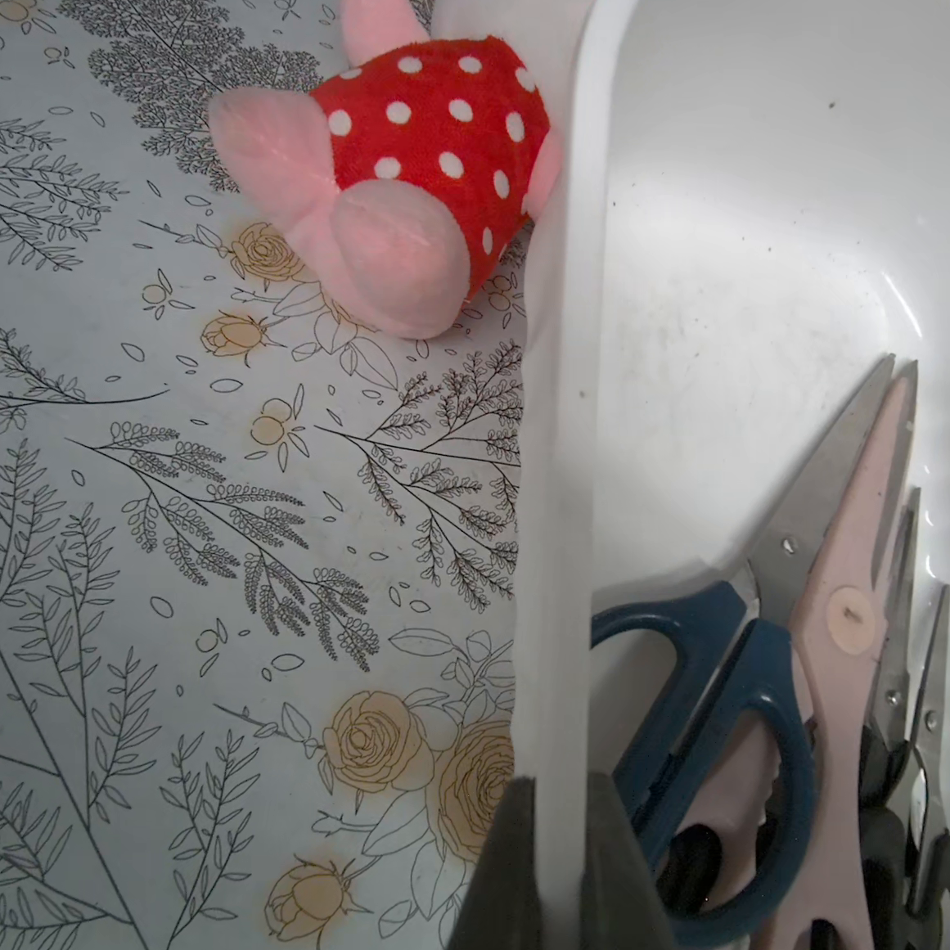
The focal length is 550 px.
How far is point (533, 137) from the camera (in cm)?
19.0
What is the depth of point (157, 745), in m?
0.150
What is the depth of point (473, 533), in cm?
19.6
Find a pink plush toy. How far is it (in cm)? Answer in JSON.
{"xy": [401, 166], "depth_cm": 16.8}
